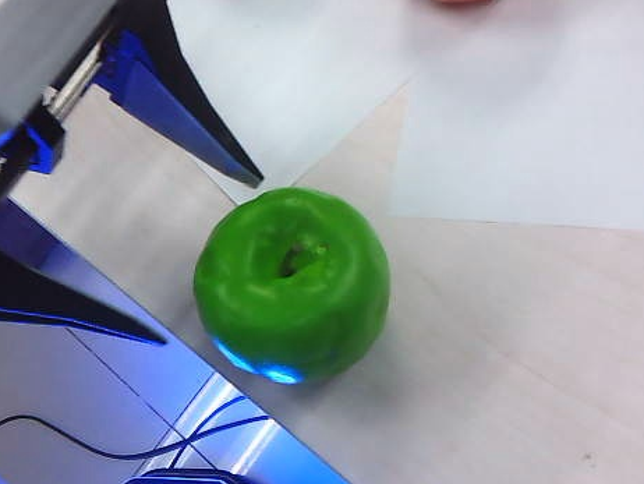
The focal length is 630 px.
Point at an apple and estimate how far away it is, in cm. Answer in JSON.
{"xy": [292, 269], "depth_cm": 24.6}
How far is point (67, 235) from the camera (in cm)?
36.5
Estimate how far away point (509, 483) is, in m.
0.245
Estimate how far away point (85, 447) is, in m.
1.179
